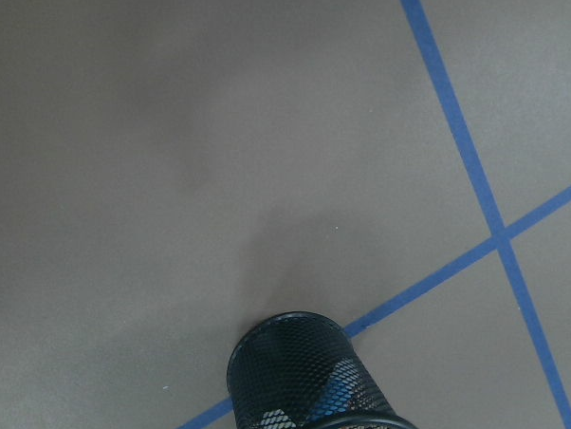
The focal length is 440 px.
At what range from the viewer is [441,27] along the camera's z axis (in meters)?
0.241

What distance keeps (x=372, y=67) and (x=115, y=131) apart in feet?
0.453

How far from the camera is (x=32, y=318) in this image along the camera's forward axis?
235mm

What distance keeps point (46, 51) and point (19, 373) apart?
0.562ft

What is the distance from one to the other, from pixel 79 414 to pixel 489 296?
10.56 inches

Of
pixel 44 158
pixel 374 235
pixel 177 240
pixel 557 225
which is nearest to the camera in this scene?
pixel 44 158

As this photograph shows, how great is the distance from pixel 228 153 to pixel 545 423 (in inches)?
12.69

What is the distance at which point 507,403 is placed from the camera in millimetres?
325

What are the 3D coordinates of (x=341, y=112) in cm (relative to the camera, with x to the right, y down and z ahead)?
(3.1, -5.6, 24.1)

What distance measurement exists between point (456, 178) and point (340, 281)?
94 mm

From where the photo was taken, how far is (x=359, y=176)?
0.831 ft

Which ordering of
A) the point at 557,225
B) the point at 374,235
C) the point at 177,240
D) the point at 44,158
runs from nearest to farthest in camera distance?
the point at 44,158 < the point at 177,240 < the point at 374,235 < the point at 557,225

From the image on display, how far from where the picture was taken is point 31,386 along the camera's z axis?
0.801 feet

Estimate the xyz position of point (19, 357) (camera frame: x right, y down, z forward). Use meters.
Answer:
(-0.146, 0.078, 0.239)

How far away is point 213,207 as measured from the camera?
0.787 feet

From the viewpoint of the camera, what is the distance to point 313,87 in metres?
0.235

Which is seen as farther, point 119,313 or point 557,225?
point 557,225

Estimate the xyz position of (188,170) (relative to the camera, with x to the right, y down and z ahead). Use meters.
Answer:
(-0.051, -0.023, 0.232)

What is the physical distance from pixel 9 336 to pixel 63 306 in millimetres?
32

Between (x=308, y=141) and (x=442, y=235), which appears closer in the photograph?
(x=308, y=141)

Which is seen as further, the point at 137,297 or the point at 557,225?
the point at 557,225

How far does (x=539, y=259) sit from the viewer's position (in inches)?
11.67

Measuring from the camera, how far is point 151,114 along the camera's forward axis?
22.1 centimetres
